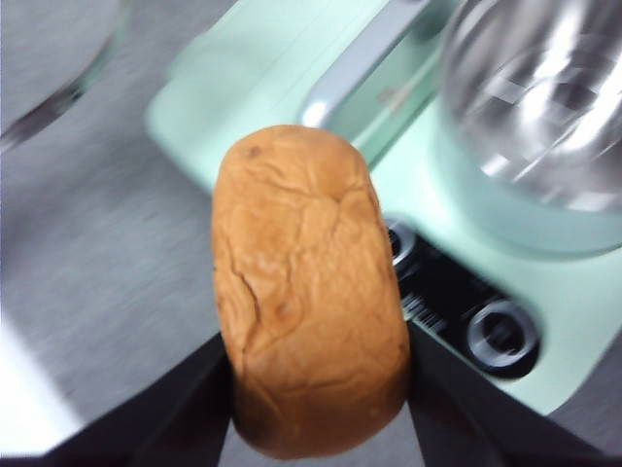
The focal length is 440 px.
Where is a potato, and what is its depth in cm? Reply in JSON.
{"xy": [306, 286], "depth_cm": 10.0}
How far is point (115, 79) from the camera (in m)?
0.478
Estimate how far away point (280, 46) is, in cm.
32.9
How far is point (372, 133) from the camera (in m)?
0.293
